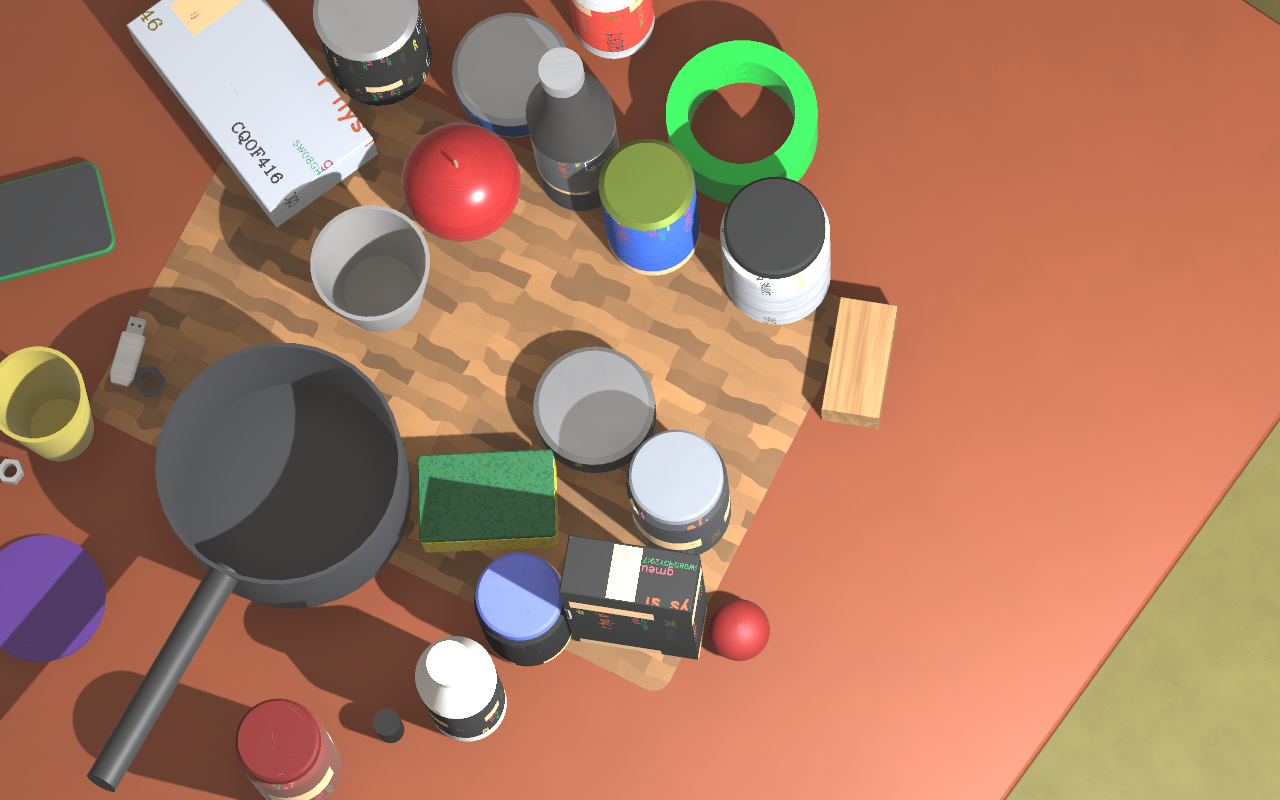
Going straight from the jar @ (x=522, y=609) to the cup @ (x=371, y=267) covers 1.0 feet.
The cup @ (x=371, y=267) appears at a camera distance of 10.3 feet.
Pixel (x=833, y=714) is at a depth of 10.1 feet.
The distance between the lens and the jar @ (x=522, y=609) is 9.8 feet.
Along the camera's viewing axis, pixel (x=482, y=270) is 10.3 feet out.
